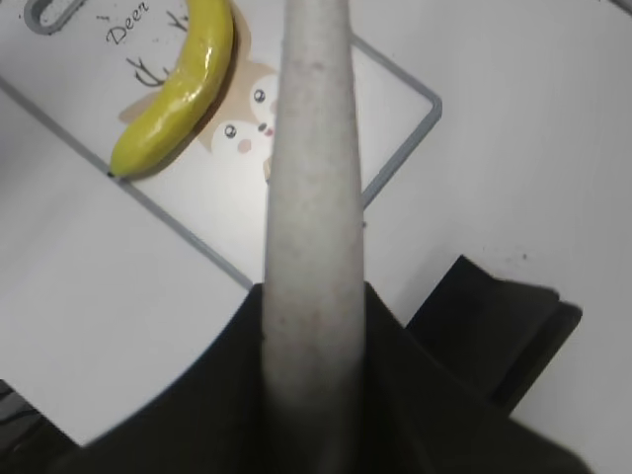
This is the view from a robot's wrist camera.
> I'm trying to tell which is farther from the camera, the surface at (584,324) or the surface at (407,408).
The surface at (584,324) is the farther one.
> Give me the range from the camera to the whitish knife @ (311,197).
It's roughly 7.8 cm from the lens.
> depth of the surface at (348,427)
Roughly 8.2 cm.
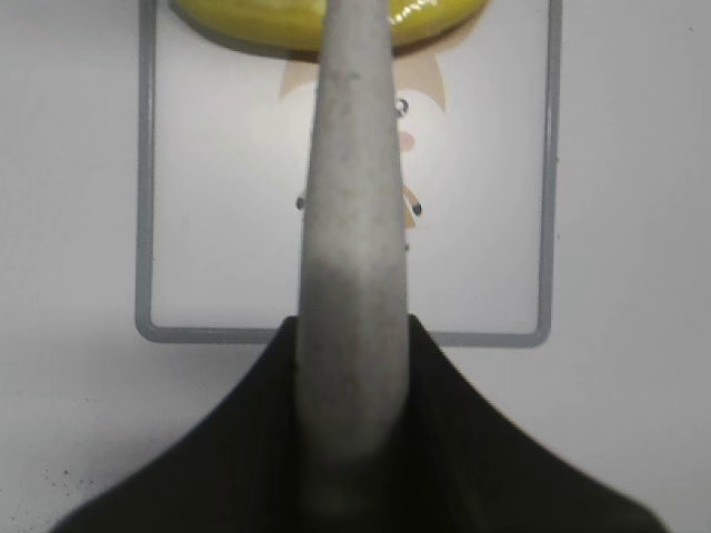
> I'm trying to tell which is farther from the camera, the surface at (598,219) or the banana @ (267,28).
The surface at (598,219) is the farther one.
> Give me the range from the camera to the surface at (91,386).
It's roughly 28.2 cm from the lens.
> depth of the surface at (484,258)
Roughly 29.6 cm.
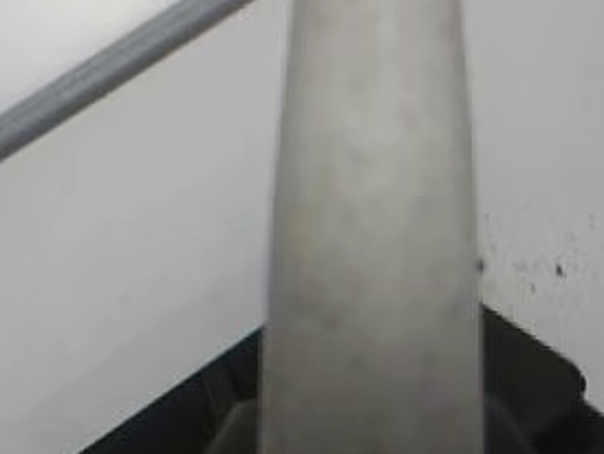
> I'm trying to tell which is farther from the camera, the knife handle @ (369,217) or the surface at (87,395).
The surface at (87,395) is the farther one.
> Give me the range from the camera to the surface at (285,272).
It's roughly 8.1 cm from the lens.
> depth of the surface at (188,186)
Roughly 33.2 cm.
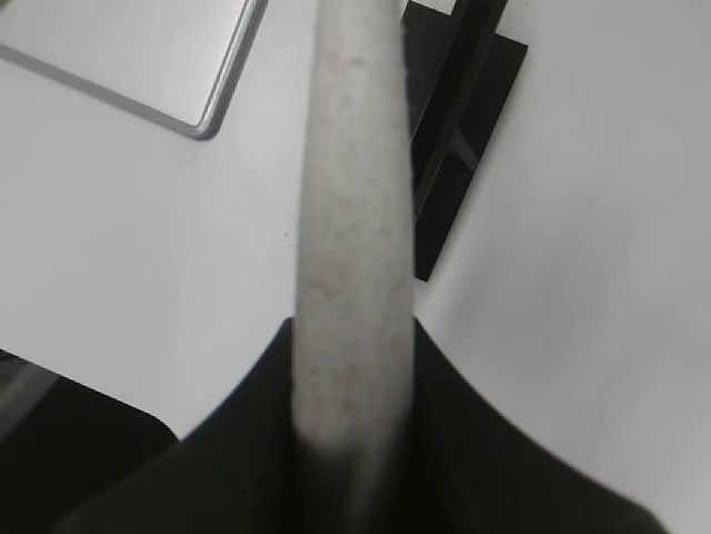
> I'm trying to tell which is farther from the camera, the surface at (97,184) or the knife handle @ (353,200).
The surface at (97,184) is the farther one.
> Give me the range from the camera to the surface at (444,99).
It's roughly 21.5 cm from the lens.
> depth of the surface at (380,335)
Roughly 8.0 cm.
